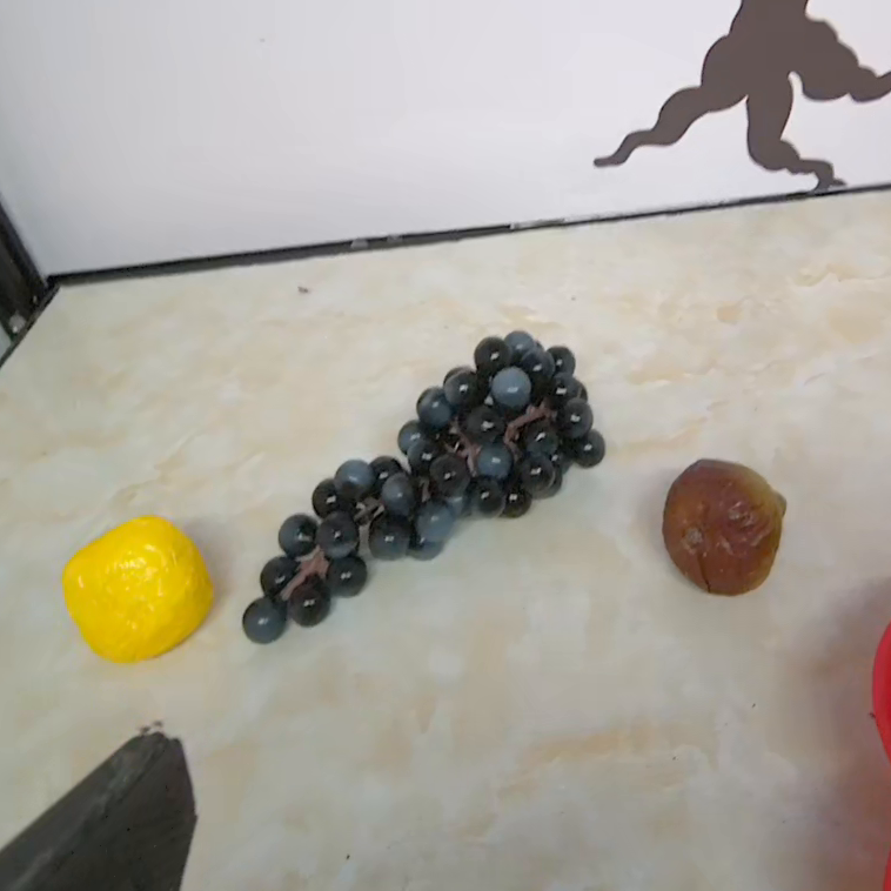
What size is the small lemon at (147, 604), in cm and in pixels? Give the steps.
Real span ≈ 5.3 cm
Edge pixels: (106, 534), (173, 648)
Apparent span = √((173 - 106)² + (648 - 534)²) = 132 px
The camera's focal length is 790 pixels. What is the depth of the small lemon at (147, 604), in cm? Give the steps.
Distance from the camera = focal length · real span / apparent span = 790 · 5.3 / 132 = 31.7 cm
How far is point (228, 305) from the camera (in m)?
0.531
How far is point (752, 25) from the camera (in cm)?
55.5
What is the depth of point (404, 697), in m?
0.315
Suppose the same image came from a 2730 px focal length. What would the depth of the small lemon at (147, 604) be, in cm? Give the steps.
Distance from the camera = focal length · real span / apparent span = 2730 · 5.3 / 132 = 109.6 cm
